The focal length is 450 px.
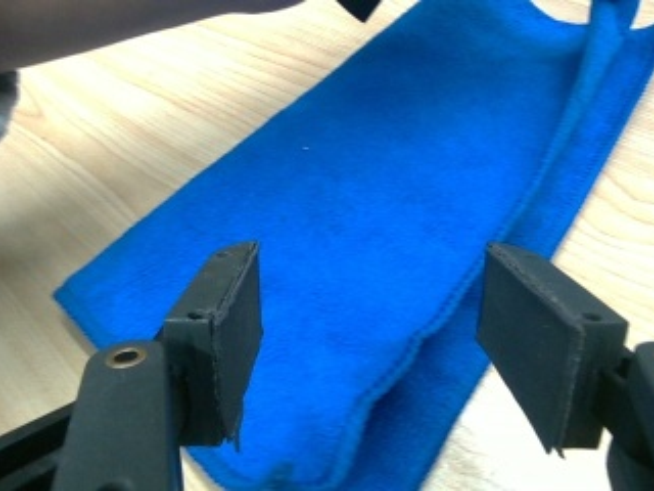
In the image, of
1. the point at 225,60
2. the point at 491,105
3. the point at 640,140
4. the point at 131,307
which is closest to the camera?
the point at 131,307

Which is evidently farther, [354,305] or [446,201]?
[446,201]

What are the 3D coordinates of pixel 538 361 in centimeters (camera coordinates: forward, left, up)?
(7.8, -3.7, -2.0)

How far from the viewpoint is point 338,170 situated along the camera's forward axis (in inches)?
8.53

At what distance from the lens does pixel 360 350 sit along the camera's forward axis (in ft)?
0.525

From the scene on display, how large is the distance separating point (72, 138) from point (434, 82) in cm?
21.8

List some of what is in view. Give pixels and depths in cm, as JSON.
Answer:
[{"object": "cloth", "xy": [381, 205], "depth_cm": 20.1}]

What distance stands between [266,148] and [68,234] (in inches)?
4.22

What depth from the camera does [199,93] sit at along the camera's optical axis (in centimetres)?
28.0

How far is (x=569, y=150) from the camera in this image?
0.204 metres

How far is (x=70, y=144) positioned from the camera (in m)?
0.267

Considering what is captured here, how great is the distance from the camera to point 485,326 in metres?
0.098

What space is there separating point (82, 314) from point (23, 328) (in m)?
0.032

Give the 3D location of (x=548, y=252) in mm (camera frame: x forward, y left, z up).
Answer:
(173, -87, -3)

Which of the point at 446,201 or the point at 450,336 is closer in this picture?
the point at 450,336

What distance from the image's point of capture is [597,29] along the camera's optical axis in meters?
0.241

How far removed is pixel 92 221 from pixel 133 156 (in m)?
0.048

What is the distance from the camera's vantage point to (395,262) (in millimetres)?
181
